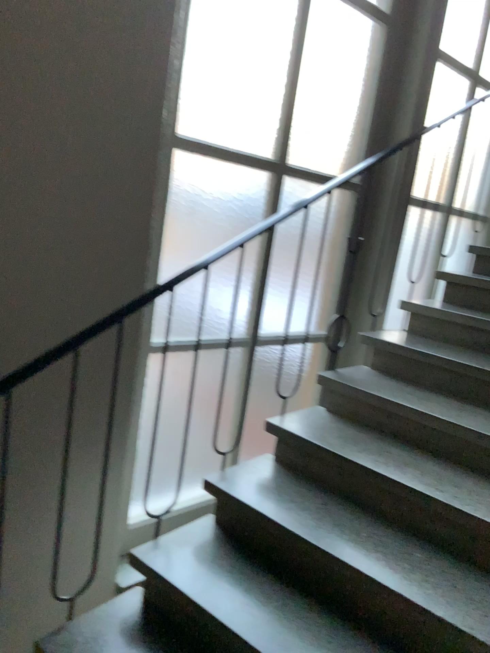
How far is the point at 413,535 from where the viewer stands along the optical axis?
1.76 m

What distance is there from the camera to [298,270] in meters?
3.14

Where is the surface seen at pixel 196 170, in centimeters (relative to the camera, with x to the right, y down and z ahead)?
(-19, -61, 224)

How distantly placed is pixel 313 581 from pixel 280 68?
2128mm

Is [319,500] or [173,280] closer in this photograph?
[173,280]

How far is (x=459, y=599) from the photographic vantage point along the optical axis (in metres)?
1.50

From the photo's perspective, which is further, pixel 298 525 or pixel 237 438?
pixel 237 438

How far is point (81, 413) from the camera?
74.0 inches

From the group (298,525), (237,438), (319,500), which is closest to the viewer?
(298,525)

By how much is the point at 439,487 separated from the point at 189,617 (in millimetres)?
885

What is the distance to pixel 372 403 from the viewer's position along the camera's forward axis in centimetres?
219

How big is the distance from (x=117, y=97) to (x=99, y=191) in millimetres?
294

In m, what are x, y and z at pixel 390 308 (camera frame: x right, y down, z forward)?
(0.75, -0.05, 2.79)

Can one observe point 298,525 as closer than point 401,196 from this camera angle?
Yes

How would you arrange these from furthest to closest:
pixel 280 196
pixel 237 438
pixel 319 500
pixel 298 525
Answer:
pixel 237 438 > pixel 280 196 > pixel 319 500 > pixel 298 525

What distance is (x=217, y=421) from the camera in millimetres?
2730

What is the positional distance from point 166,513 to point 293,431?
2.02 feet

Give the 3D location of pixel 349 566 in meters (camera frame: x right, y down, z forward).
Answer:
(0.30, 0.71, 1.57)

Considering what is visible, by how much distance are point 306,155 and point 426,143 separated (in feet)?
3.60

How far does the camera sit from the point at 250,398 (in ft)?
9.26

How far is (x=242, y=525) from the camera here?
1.85 metres

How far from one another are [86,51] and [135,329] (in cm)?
86

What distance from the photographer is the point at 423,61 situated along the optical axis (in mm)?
2869
